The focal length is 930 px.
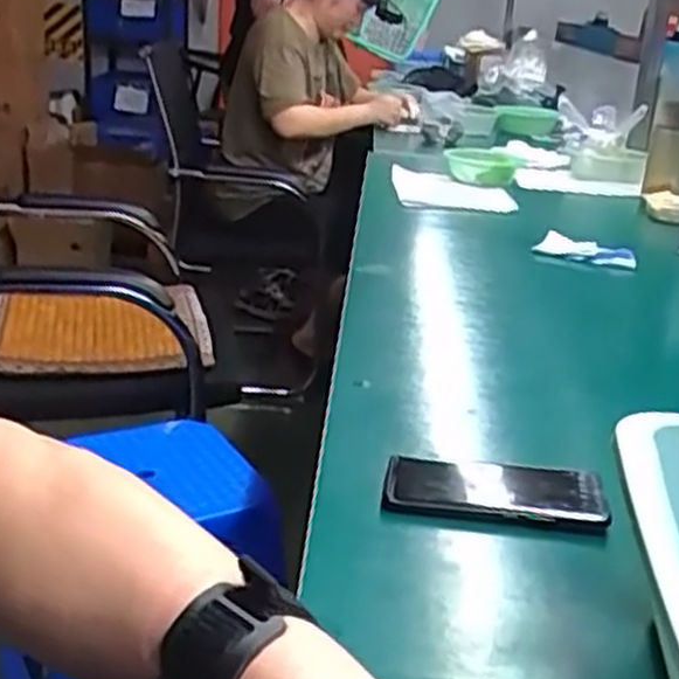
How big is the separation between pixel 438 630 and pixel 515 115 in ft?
7.188

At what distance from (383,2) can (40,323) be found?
124.7cm

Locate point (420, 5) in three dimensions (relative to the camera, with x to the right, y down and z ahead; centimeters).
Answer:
(24.0, -98.7, 276.2)

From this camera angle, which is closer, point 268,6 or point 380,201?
point 380,201

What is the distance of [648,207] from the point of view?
67.45 inches

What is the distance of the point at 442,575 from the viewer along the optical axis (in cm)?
60.2

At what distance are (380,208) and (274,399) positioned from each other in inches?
43.25

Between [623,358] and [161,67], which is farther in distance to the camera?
[161,67]

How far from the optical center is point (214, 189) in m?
2.489

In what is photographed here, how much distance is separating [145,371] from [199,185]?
0.927 m

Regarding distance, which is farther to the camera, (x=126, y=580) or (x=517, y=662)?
(x=517, y=662)

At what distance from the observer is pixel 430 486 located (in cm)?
69.5

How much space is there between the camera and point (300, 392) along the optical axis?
103.79 inches

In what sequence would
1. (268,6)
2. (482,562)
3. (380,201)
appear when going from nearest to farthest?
(482,562), (380,201), (268,6)

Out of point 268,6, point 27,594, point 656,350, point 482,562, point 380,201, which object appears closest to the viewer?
point 27,594

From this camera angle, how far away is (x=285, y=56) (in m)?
2.435

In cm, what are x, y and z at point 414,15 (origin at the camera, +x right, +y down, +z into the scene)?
(22.5, -96.8, 279.6)

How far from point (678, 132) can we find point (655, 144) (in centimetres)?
8.3

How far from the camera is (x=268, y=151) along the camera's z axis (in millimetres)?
2448

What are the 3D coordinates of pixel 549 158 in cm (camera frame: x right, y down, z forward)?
(46.9, -40.4, 206.2)

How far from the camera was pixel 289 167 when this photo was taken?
2463mm

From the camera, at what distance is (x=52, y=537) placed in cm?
36.5

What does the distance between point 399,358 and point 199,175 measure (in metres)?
1.608
